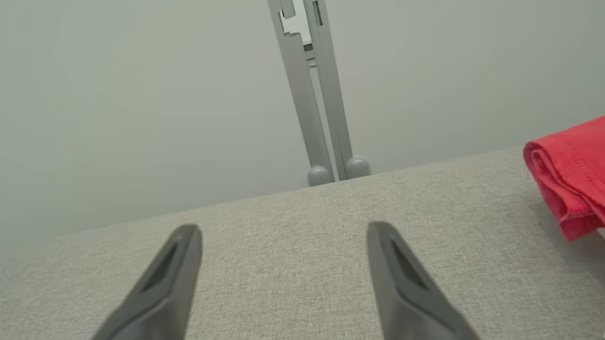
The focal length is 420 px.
Operator: How distant is the surface at 475,81 from the surface at 336,70?
Robot: About 213 mm, straight-line.
Operator: For this photo, is the surface at 309,292 or the surface at 336,70 closer to the camera?
Robot: The surface at 309,292.
Operator: How far is the surface at 475,81 from me, looking through this camera?
Robot: Its depth is about 678 mm.
Operator: In this picture, how far from the camera is the surface at 157,175?
Robot: About 773 mm.
Operator: From the viewpoint of this shot, is the surface at 553,328 under 400 mm away?
Robot: Yep.
Operator: Please verify whether the lens is less than 940 mm from the surface at 171,117.
Robot: Yep.
Operator: Give me the range from the camera to the surface at 190,53.
Robot: Approximately 670 mm.
